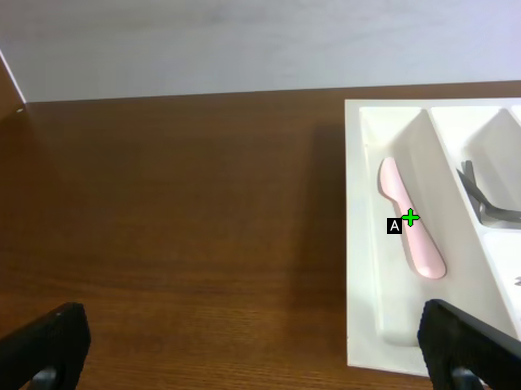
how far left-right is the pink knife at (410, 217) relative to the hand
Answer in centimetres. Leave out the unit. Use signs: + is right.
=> 14.8
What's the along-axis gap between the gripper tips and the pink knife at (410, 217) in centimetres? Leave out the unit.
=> 22.4
